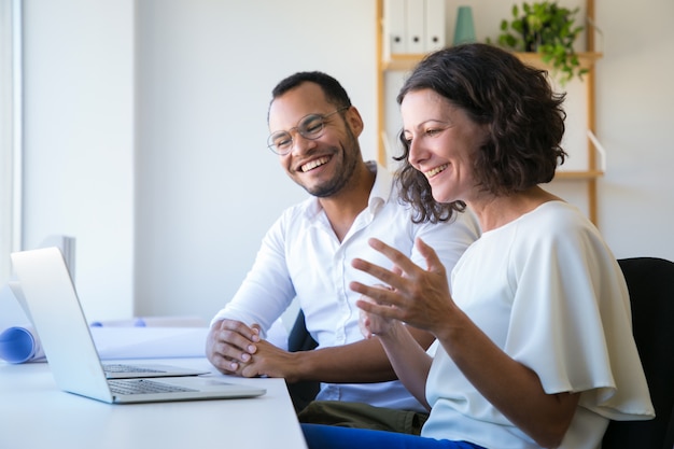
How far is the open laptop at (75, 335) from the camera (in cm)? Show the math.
Opposite edges: (14, 252), (230, 398)
Physical size ≈ 39.6 cm
Size in the image = √((230 - 14)² + (398 - 252)²) = 261 px
Focal length ≈ 890 px
Depth = focal length · physical size / size in the image = 890 · 39.6 / 261 = 135.0 cm
